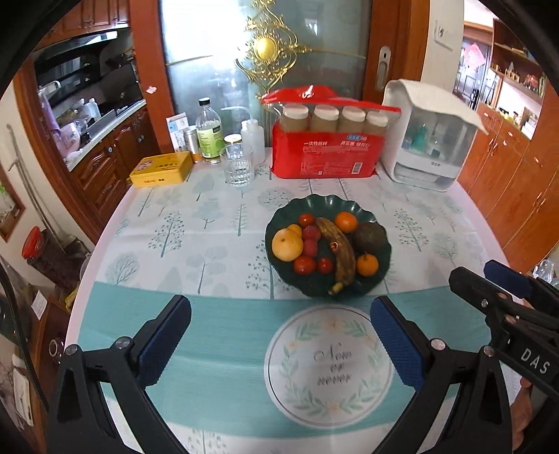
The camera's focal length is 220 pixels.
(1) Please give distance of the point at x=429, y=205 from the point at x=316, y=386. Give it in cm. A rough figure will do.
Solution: 53 centimetres
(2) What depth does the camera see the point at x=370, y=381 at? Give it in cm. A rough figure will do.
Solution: The camera is 25 centimetres from the point at x=370, y=381.
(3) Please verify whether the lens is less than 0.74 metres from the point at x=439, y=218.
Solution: Yes
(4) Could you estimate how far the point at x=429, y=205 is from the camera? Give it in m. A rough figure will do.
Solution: Approximately 0.49 metres.
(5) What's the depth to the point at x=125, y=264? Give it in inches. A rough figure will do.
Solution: Roughly 15 inches from the viewpoint.
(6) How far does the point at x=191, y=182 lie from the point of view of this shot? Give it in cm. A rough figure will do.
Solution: That's 54 centimetres.
